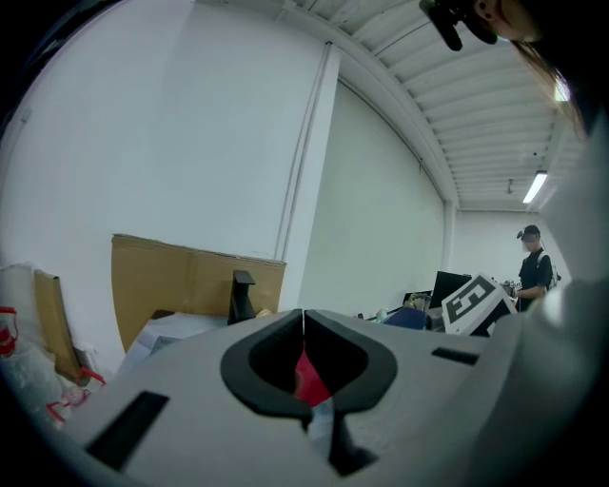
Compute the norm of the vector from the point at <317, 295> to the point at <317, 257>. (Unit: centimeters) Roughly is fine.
24cm
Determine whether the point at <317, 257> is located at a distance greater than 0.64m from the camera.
Yes
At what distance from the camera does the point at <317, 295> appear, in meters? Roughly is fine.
0.85m
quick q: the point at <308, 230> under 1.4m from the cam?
Yes
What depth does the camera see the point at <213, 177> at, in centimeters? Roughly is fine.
41cm
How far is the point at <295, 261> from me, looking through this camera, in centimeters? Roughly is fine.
55cm
